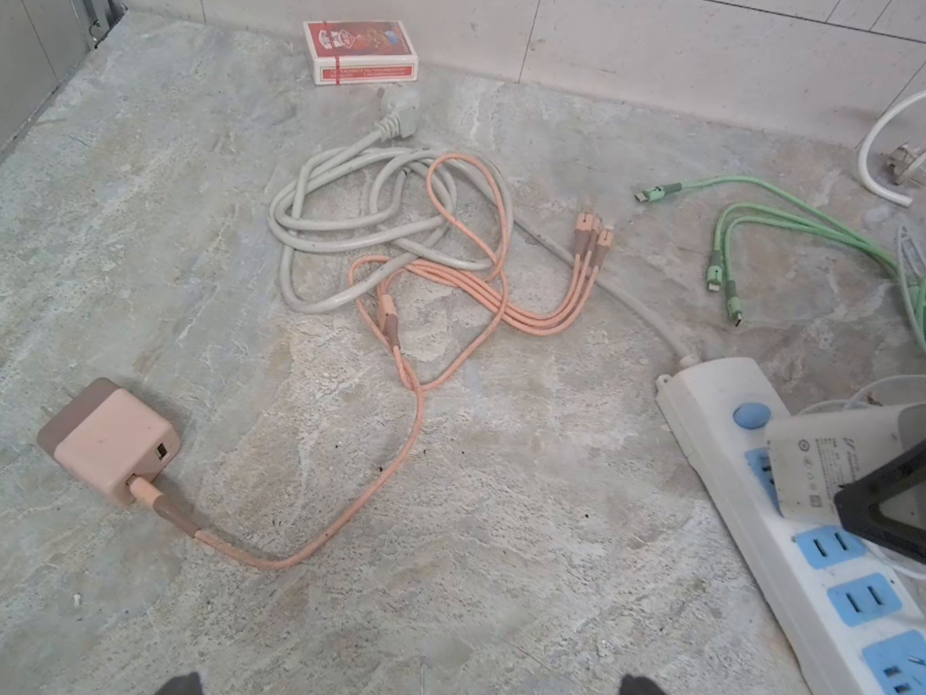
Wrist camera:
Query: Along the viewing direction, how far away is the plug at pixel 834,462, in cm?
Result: Around 23.1 centimeters.
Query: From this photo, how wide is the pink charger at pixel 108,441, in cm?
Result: Around 5.1 centimeters.
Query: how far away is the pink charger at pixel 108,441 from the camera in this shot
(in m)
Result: Around 0.244 meters.
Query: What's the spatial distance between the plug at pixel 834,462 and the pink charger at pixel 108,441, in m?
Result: Around 0.325 meters.
